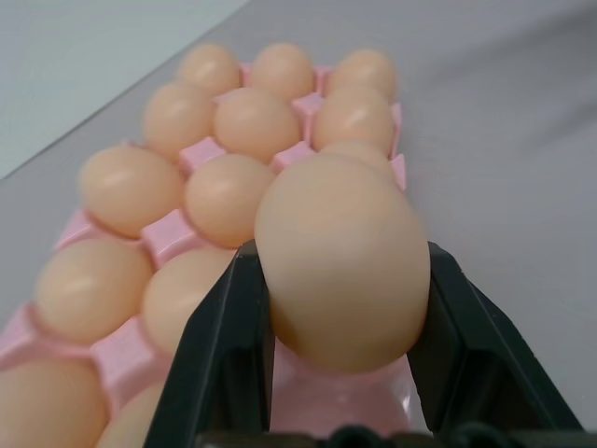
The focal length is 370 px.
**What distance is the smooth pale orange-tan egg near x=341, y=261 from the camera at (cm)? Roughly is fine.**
Maybe 7 cm.

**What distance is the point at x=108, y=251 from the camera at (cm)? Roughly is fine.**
Maybe 13 cm.

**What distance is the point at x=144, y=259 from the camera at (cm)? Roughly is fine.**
Maybe 13 cm.

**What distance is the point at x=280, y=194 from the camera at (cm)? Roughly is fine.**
Maybe 8 cm.

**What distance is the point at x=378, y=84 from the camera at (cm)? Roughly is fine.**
Maybe 20 cm.

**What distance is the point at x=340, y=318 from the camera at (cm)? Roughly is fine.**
Maybe 7 cm.

